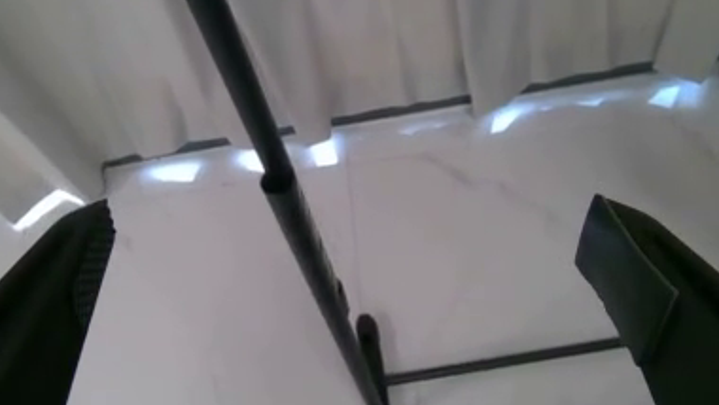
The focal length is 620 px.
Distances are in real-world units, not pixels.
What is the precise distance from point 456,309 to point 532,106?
0.510m

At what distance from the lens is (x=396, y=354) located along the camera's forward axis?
1143 mm

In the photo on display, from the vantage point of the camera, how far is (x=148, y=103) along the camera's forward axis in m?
1.384

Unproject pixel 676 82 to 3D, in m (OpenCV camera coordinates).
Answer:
(0.660, -0.250, 1.370)

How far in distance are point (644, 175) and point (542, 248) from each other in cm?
26.2

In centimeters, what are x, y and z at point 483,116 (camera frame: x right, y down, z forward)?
(26.8, -18.7, 139.3)

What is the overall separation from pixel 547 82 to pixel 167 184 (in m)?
0.898

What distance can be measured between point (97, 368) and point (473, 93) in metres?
0.975

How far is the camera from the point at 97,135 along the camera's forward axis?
4.650ft

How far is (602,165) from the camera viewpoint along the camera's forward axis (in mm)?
1305

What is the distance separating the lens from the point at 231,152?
4.767 ft

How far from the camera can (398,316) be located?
118.5 cm

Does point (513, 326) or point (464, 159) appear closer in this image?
point (513, 326)

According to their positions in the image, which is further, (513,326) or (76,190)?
(76,190)

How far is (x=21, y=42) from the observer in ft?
3.809

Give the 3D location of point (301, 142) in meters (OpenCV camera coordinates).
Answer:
(-0.134, -0.136, 1.417)

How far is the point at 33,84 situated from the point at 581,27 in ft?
3.747

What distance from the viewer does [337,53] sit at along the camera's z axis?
4.413 feet

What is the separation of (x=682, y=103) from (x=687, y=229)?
31.2 cm

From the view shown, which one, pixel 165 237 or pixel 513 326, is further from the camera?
pixel 165 237

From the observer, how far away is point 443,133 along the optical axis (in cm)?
141.1
